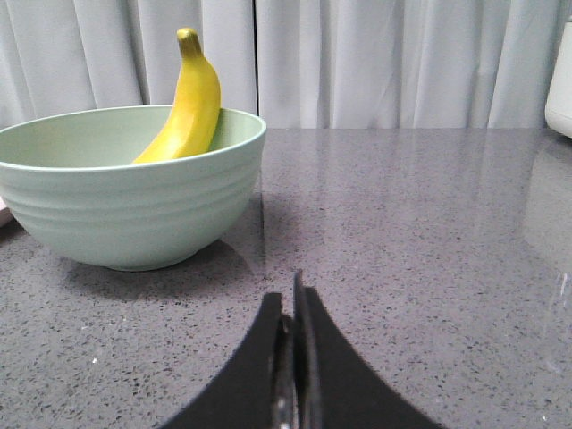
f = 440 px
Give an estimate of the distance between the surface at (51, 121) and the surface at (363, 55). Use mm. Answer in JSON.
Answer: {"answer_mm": 477}
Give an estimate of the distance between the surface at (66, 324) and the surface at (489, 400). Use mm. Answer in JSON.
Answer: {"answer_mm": 237}
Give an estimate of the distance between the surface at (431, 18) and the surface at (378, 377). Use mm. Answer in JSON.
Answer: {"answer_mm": 685}
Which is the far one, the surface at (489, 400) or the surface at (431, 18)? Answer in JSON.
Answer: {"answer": "surface at (431, 18)"}
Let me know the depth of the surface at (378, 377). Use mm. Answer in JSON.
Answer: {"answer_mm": 74}
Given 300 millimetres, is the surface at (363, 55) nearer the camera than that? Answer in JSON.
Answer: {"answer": false}
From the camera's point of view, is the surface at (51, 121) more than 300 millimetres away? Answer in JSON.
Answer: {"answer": true}
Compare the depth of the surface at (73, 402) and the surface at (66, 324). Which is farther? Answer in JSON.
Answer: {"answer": "surface at (66, 324)"}
